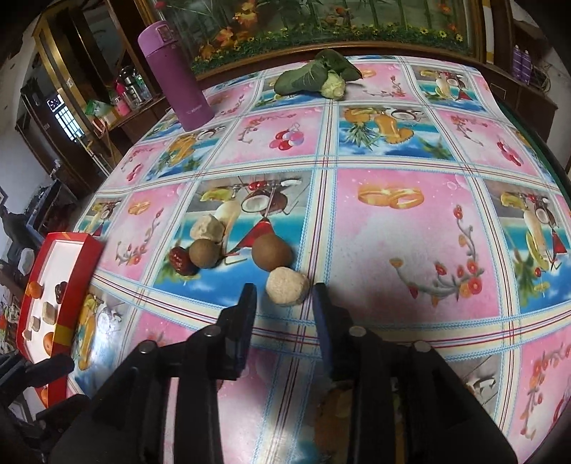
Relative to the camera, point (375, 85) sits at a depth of 278 mm.
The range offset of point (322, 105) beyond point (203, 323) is 137 mm.
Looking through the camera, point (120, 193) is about 294 mm away.
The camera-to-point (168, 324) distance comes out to 138 mm.
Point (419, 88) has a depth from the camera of 252 mm.
